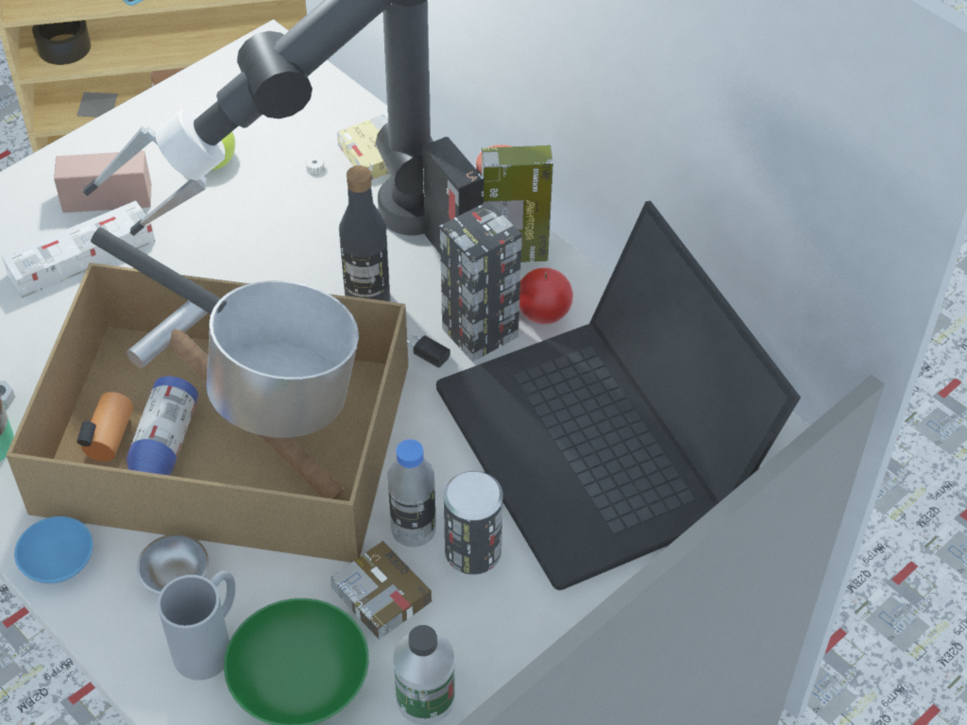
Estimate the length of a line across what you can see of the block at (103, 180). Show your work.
Actual size ≈ 12.7 cm
Endpoints: (55, 184), (150, 178)
Size in the image = sqrt((150 - 55)^2 + (184 - 178)^2) = 95 px
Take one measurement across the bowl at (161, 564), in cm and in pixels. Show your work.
Actual size ≈ 8.1 cm
Endpoints: (137, 574), (204, 548)
Size in the image = sqrt((204 - 137)^2 + (574 - 548)^2) = 72 px
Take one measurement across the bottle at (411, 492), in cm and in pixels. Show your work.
Actual size ≈ 5.1 cm
Endpoints: (389, 494), (434, 491)
Size in the image = sqrt((434 - 389)^2 + (494 - 491)^2) = 45 px
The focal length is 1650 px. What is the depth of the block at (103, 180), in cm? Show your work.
Distance from the camera = focal length * actual size / size in the image = 1650 * 12.7 / 95 = 220.6 cm
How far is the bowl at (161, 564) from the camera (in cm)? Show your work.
Distance from the camera = focal length * actual size / size in the image = 1650 * 8.1 / 72 = 185.6 cm
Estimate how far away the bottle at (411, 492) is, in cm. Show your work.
Distance from the camera = focal length * actual size / size in the image = 1650 * 5.1 / 45 = 187.0 cm
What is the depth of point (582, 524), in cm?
193.6
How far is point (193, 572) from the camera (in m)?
1.901
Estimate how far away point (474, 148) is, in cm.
243.4
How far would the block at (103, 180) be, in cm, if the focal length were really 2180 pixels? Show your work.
Distance from the camera = focal length * actual size / size in the image = 2180 * 12.7 / 95 = 291.4 cm
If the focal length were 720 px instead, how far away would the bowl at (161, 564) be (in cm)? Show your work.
Distance from the camera = focal length * actual size / size in the image = 720 * 8.1 / 72 = 81.0 cm
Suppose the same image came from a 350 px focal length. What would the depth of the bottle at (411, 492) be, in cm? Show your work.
Distance from the camera = focal length * actual size / size in the image = 350 * 5.1 / 45 = 39.7 cm
